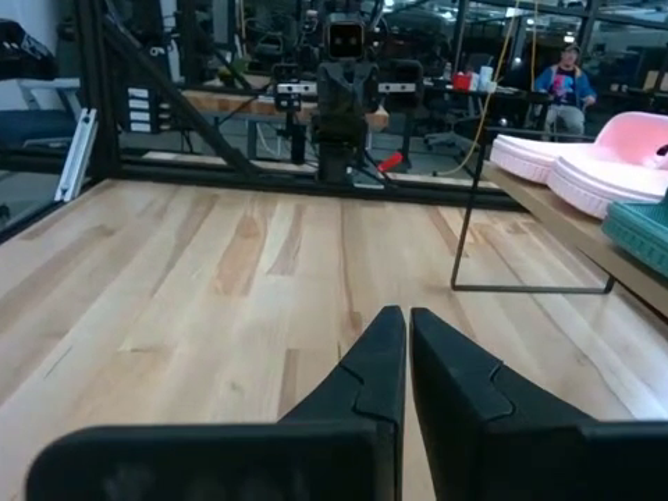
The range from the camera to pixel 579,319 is 460 millimetres.
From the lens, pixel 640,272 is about 223 millimetres away.
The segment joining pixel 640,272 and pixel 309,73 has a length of 468 millimetres.
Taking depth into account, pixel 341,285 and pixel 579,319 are 257 millimetres apart.
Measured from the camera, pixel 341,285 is 490 millimetres away.
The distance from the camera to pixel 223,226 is 615 millimetres.
